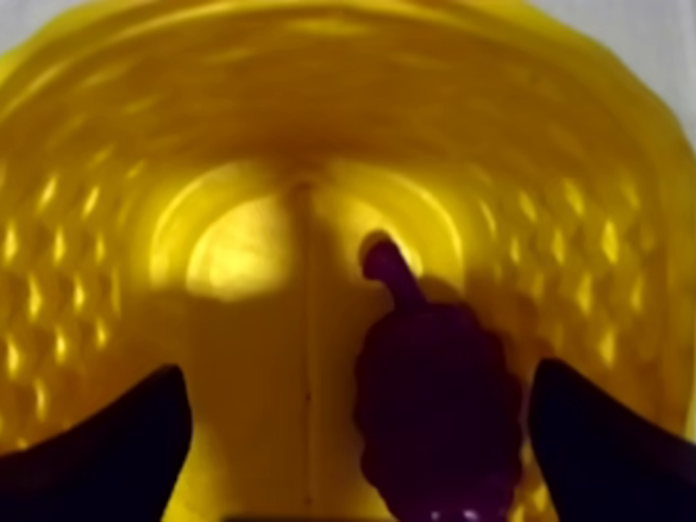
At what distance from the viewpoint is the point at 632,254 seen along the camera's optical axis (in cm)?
13.0

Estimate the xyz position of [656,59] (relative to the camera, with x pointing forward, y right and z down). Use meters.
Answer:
(0.208, 0.141, -0.094)

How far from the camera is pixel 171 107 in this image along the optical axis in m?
0.14

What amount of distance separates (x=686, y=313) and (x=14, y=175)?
0.17 meters

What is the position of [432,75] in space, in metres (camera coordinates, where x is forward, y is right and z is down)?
(0.134, 0.022, -0.048)

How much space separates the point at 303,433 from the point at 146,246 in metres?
0.09

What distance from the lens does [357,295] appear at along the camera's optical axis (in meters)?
0.20

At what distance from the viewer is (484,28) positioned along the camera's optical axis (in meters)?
0.11

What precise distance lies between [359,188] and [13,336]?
0.13 meters

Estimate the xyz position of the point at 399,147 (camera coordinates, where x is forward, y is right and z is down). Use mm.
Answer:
(184, 18, -39)

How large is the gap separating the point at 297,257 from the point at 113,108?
0.09 m

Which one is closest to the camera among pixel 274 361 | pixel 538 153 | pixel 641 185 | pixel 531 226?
pixel 641 185

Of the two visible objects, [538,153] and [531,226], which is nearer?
[538,153]

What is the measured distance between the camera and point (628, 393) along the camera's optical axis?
132 mm

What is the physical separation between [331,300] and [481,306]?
0.183 feet

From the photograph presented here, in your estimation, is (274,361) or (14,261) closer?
(14,261)

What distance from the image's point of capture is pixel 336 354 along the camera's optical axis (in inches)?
7.87

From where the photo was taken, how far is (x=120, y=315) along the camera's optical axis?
180 mm

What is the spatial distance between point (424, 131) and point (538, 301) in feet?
0.22

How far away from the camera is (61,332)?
0.480ft

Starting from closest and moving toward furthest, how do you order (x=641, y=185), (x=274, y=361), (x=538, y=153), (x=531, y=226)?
1. (x=641, y=185)
2. (x=538, y=153)
3. (x=531, y=226)
4. (x=274, y=361)

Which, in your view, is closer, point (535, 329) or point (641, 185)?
point (641, 185)

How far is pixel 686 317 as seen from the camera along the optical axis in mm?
112
